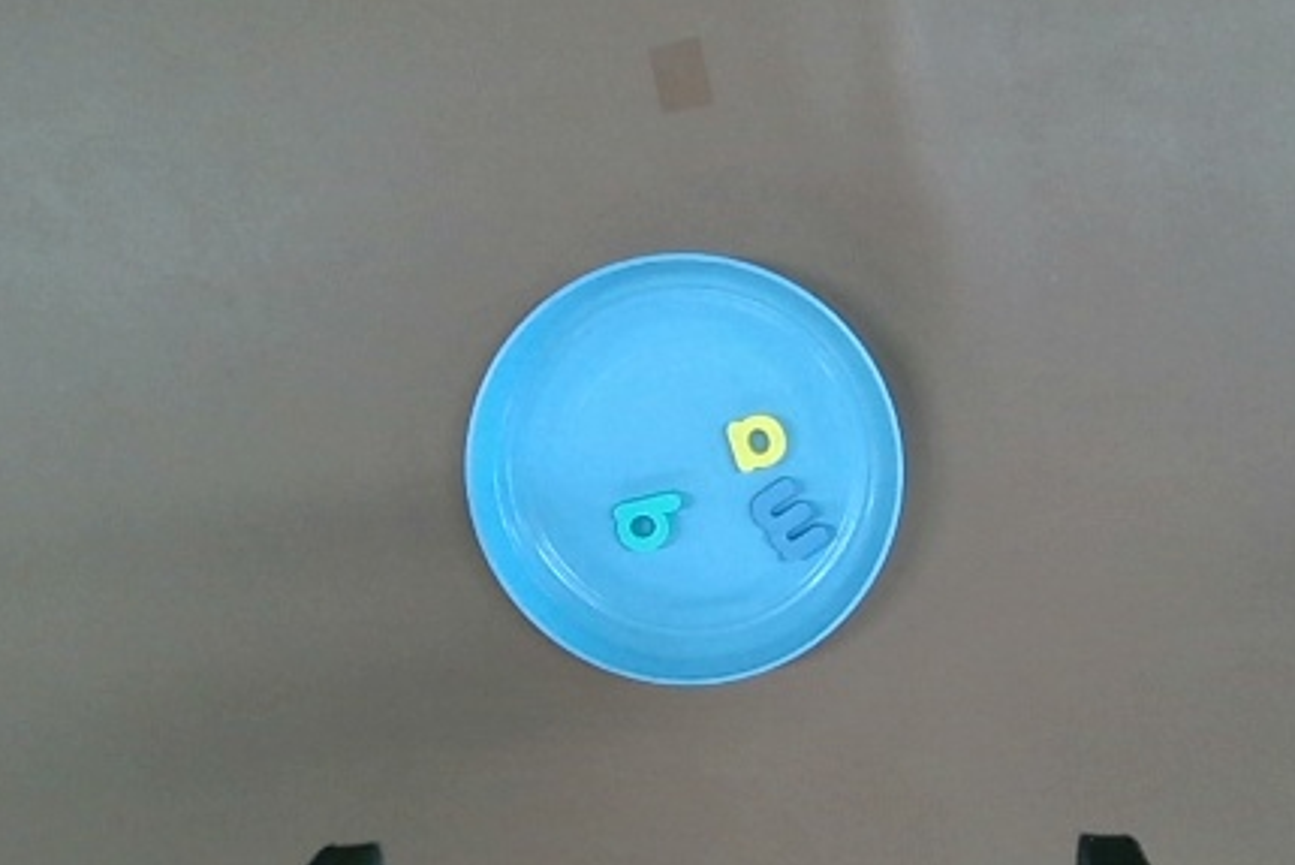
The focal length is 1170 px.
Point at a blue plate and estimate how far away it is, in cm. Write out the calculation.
Position in the image: (685, 438)
Opposite edges: (468, 470), (901, 470)
Apparent size = 901 − 468 = 433 px
Physical size ≈ 19.7 cm
Distance = focal length × physical size ÷ apparent size = 1170 × 19.7 ÷ 433 = 53.2 cm
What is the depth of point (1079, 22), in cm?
52.3
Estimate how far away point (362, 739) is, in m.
0.57
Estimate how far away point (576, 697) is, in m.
0.57
